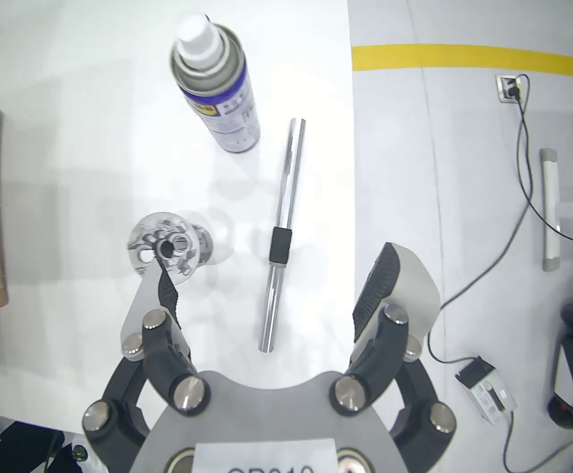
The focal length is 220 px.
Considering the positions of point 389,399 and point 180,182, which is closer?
point 180,182

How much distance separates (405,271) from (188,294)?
8.21 inches

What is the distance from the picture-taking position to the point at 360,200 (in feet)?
2.557

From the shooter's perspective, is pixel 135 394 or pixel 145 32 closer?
pixel 135 394

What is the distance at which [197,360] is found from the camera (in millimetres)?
230

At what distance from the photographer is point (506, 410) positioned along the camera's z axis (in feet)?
2.316

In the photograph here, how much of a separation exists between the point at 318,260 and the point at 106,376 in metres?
0.266

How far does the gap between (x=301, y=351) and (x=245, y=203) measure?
163 mm

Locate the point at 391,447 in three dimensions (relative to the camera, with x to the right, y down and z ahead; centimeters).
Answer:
(3.0, 5.7, 5.7)

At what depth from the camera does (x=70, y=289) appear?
230 mm

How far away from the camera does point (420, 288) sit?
8.2 cm

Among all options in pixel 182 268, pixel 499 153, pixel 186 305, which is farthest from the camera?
pixel 499 153

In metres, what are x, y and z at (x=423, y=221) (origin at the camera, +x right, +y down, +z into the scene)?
(0.517, -0.067, 0.775)

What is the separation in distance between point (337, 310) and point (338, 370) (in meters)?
0.063

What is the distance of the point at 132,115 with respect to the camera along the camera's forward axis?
0.713 feet

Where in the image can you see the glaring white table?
(81,134)

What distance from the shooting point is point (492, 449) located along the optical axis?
77.4 cm

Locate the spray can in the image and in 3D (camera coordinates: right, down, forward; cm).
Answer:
(219, 89), at (-3.7, -8.9, 12.4)

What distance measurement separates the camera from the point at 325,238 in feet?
0.724
